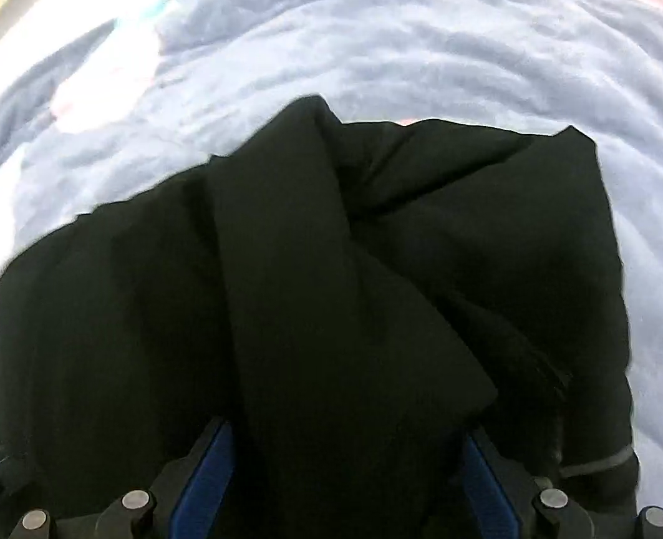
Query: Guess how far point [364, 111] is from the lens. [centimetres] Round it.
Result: about 21 centimetres
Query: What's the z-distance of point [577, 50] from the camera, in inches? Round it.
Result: about 7 inches
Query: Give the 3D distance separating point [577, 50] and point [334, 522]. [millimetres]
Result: about 277 millimetres
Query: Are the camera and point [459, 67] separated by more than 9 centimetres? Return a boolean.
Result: true
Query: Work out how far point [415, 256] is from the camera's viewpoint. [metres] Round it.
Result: about 0.13 metres
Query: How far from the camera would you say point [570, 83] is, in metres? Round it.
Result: about 0.17 metres
